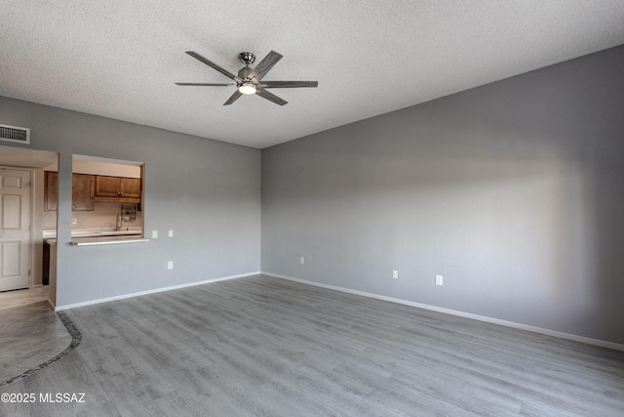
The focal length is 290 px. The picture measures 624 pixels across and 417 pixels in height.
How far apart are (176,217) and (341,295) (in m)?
3.12

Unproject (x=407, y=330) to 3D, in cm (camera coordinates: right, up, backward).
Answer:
(104, -133, -319)

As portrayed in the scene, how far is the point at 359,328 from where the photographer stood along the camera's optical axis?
3260 millimetres

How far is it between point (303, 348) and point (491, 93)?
3492mm

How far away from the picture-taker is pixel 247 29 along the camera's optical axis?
7.82 ft

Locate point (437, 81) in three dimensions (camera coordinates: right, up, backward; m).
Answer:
(1.43, 1.45, -3.35)

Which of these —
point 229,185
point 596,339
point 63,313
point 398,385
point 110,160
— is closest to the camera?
point 398,385

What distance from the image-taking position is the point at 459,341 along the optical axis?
9.55 ft

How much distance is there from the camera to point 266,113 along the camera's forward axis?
4.29 m

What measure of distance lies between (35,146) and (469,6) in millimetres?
5046

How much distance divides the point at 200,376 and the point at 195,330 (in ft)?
3.26

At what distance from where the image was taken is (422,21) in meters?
2.33

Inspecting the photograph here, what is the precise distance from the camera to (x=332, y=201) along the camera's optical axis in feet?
16.7

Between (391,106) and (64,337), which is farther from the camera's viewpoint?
(391,106)

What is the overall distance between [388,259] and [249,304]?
2115mm

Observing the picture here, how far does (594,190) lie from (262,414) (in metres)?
3.50

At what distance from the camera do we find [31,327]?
131 inches

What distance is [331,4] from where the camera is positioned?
6.97ft

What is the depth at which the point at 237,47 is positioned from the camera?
8.60ft

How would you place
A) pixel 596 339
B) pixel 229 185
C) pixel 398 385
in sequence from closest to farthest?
pixel 398 385
pixel 596 339
pixel 229 185

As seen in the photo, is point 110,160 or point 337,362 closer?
point 337,362

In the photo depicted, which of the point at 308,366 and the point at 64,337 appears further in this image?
the point at 64,337

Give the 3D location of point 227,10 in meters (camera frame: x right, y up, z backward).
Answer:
(-0.62, 1.46, -2.17)
